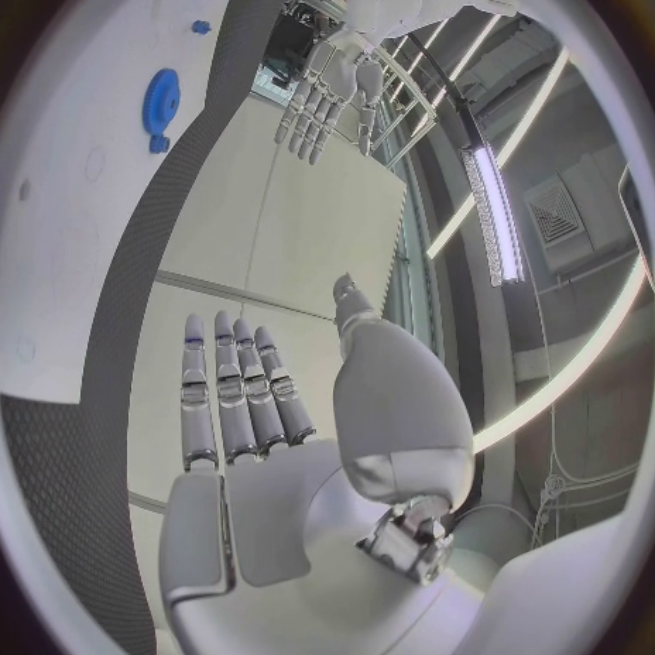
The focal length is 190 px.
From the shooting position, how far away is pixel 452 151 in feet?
5.12

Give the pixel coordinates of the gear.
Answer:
[161,103]

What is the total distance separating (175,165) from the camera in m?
0.20

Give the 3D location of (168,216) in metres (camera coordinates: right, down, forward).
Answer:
(-0.273, -0.155, 0.238)

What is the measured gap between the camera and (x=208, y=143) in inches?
11.37

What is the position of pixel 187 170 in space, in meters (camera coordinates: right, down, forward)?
(-0.255, -0.232, 0.244)

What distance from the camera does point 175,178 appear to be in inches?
8.40

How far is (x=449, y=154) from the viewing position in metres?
1.59

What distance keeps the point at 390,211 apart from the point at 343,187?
1.119 ft

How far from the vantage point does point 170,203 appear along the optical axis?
228 millimetres

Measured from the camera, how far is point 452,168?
5.223 ft

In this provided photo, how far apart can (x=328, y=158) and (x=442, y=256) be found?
1588mm

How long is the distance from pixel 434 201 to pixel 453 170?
392 millimetres

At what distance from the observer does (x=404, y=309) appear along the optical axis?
6.318ft

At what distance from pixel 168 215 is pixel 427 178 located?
8.308 ft
